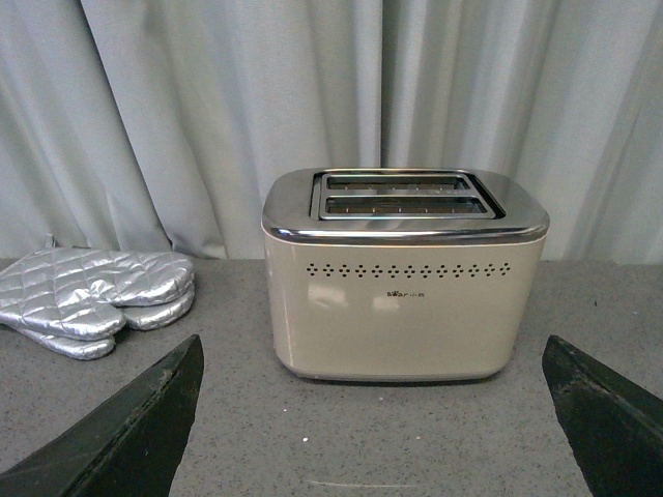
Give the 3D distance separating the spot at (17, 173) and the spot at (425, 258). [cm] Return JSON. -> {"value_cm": 56.6}
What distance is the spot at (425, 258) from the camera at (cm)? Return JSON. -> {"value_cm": 32.9}
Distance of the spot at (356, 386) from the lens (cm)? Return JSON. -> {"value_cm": 41.5}
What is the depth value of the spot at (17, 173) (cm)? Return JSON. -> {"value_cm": 55.8}
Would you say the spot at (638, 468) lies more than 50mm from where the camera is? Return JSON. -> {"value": true}
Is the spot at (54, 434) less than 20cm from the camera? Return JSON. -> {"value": false}
